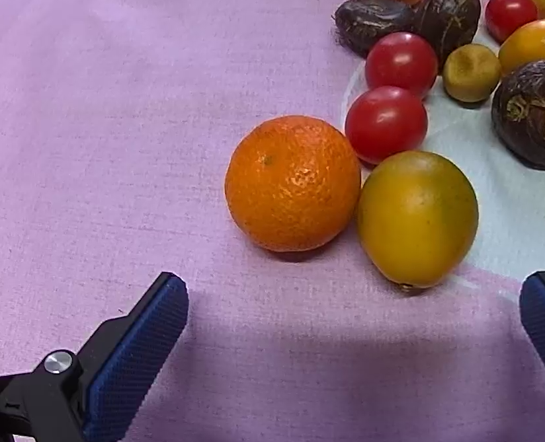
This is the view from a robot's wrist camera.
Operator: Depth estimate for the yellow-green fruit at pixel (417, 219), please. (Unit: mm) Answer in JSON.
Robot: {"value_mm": 107}
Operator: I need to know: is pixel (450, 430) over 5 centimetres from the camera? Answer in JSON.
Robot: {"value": true}
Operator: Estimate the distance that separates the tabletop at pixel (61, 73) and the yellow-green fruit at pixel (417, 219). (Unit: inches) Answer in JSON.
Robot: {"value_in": 8.1}
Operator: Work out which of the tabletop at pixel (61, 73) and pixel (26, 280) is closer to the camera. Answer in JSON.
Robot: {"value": "pixel (26, 280)"}
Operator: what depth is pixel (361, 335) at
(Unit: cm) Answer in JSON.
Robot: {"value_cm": 12.2}
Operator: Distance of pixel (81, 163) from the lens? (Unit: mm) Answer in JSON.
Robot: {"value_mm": 170}
